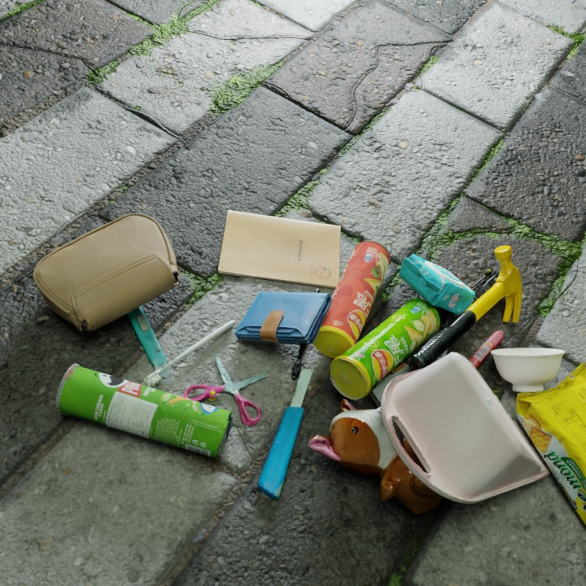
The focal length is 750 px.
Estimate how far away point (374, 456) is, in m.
0.989
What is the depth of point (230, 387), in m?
1.111
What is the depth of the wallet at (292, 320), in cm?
117.6
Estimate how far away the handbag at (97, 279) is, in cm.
115.0
